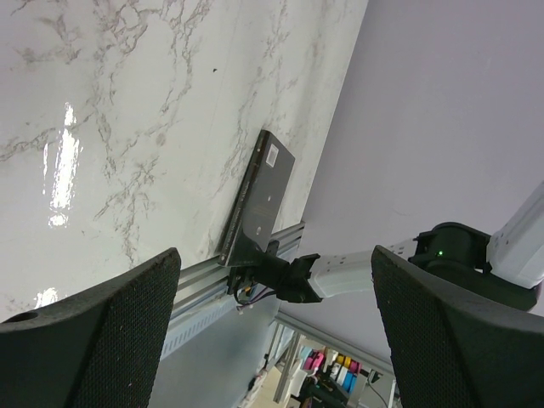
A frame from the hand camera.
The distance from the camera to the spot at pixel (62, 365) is 7 cm.
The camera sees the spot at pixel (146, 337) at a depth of 11 cm.
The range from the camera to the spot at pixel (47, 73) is 22 cm.
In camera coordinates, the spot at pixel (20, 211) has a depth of 23 cm.
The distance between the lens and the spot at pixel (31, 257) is 25 cm.
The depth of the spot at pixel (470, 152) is 78 cm.
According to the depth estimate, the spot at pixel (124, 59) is 26 cm from the camera.
